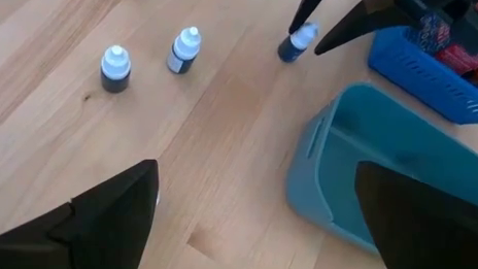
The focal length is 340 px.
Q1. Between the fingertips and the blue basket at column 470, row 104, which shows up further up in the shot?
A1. The blue basket at column 470, row 104

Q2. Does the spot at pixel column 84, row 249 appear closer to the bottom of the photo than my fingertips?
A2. Yes

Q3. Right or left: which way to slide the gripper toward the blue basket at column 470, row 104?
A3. Right

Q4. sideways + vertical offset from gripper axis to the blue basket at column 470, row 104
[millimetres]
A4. Right 213 mm and down 41 mm

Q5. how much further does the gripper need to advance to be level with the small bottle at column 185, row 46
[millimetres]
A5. Around 134 mm

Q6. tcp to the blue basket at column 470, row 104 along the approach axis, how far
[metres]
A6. Around 0.198 m

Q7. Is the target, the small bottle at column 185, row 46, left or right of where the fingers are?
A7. Left

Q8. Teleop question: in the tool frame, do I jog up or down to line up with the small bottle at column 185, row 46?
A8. Up

